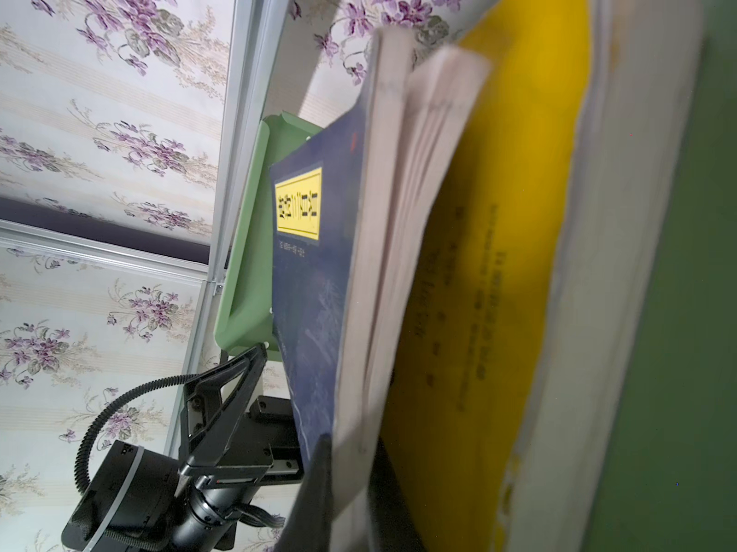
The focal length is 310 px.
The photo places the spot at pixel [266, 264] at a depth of 266 millimeters.
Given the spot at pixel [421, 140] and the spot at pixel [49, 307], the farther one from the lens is the spot at pixel [49, 307].
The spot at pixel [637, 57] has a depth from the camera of 62 millimeters.
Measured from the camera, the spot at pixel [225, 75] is 312 millimeters away.
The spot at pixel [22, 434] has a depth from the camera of 534 millimeters.
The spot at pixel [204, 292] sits 717 millimeters from the camera.
